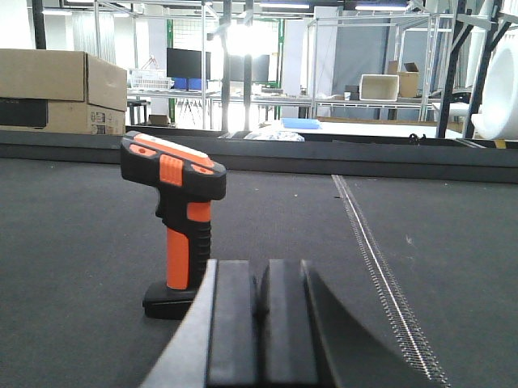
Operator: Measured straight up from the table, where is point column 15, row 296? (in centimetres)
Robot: 0.0 cm
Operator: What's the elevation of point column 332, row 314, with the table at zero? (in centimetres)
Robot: 19.5 cm
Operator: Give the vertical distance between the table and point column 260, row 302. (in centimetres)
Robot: 19.4 cm
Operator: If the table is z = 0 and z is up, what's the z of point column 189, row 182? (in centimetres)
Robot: 14.7 cm
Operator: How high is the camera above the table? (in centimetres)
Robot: 24.7 cm
